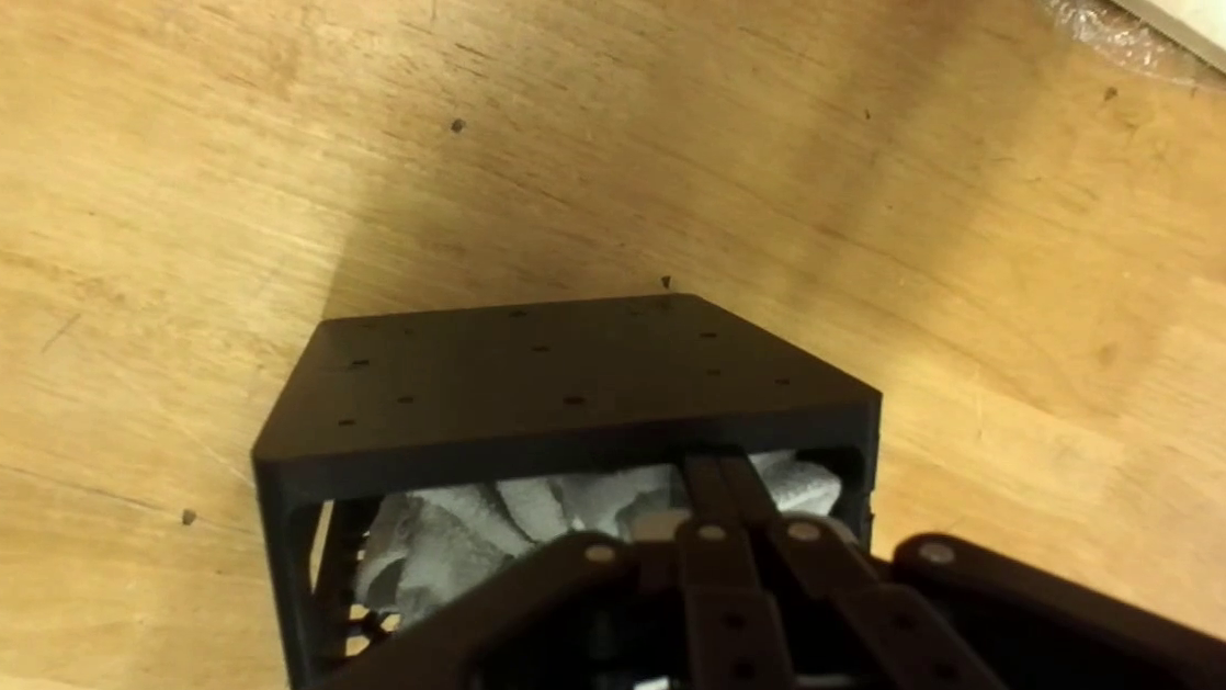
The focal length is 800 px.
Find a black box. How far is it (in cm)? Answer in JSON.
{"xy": [563, 372], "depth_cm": 20.3}
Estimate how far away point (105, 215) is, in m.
0.260
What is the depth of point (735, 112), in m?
0.286
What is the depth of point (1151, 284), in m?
0.338
